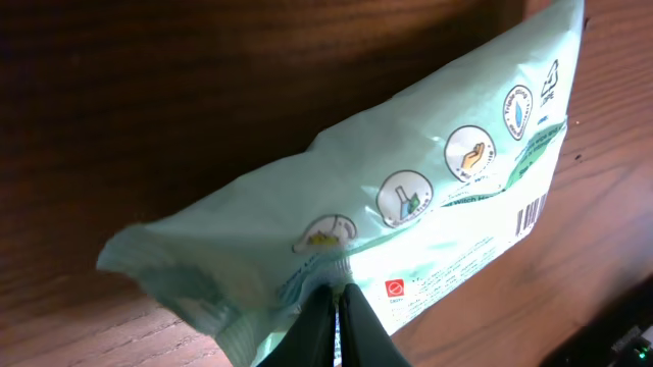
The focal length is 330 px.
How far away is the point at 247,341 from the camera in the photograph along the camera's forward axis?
3.49 inches

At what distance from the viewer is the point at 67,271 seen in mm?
70

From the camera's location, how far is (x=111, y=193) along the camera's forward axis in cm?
6.8

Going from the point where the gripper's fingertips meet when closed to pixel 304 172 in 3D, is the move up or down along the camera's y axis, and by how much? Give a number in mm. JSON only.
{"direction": "up", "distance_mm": 37}

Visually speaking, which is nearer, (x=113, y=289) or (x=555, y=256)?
(x=113, y=289)

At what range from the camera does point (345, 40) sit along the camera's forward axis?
0.079m

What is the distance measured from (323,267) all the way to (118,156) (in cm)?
5.3

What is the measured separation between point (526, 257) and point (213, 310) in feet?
0.573

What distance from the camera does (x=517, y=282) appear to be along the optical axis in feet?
0.641

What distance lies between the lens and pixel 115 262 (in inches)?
2.84

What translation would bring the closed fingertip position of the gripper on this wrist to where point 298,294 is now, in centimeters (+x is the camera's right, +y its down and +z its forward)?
(-0.7, -0.5, -1.0)

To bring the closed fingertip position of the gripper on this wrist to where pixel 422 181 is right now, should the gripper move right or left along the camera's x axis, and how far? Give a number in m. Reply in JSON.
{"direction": "right", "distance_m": 0.026}

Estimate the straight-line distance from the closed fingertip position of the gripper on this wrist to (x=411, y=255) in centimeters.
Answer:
2.9

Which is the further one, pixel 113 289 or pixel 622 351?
pixel 622 351

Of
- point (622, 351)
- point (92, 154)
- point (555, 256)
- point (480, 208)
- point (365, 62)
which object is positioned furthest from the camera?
point (622, 351)

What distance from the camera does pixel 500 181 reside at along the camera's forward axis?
0.352 feet

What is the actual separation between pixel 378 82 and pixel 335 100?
1.4 centimetres

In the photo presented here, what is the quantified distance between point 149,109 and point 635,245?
15.17 inches

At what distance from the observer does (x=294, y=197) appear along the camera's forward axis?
0.263 ft

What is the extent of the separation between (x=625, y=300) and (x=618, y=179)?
0.782 ft

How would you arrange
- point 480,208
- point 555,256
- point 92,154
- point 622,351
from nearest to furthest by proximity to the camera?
1. point 92,154
2. point 480,208
3. point 555,256
4. point 622,351

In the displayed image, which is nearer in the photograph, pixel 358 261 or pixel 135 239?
pixel 135 239

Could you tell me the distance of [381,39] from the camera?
0.274ft

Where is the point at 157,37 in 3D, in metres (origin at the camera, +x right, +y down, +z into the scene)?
(-0.032, -0.027, 0.061)

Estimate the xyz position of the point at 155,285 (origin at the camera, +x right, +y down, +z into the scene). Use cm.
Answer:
(-4.0, 2.3, 7.6)

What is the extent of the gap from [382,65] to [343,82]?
0.48 inches

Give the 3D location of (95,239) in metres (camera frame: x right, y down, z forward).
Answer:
(-0.050, 0.012, 0.070)
